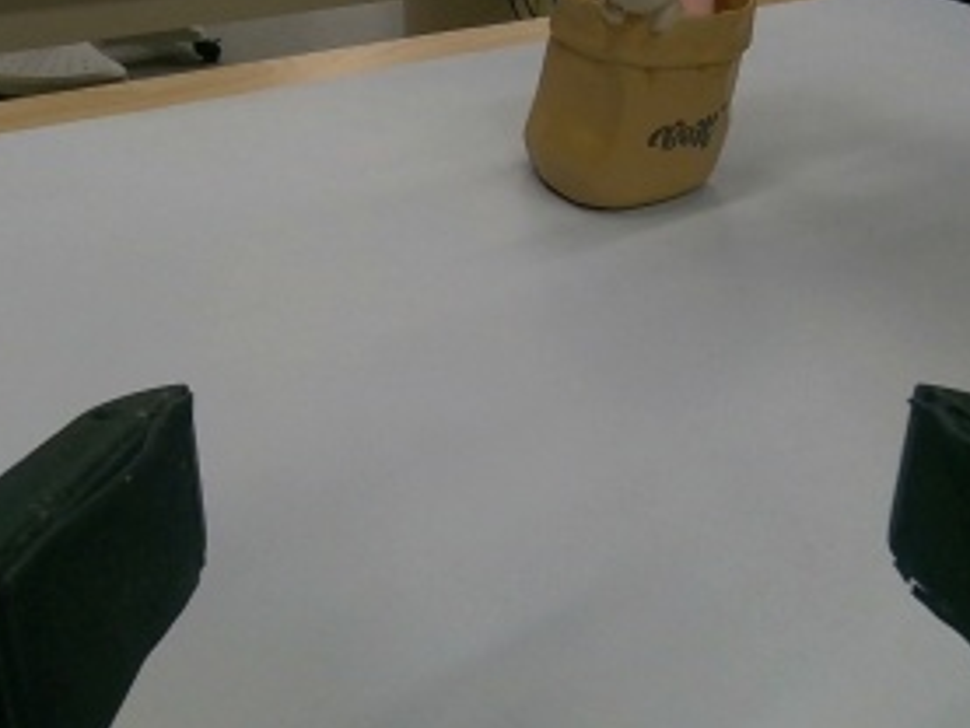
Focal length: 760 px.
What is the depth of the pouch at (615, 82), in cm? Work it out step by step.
True size ≈ 7.7 cm
Opposite edges: (543, 65), (731, 109)
Size in pixels = √((731 − 543)² + (109 − 65)²) = 193 px
Distance = focal length × true size ÷ size in pixels = 760 × 7.7 ÷ 193 = 30.3 cm
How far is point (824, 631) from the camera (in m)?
0.175
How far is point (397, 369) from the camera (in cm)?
23.7
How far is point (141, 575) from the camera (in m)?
0.075
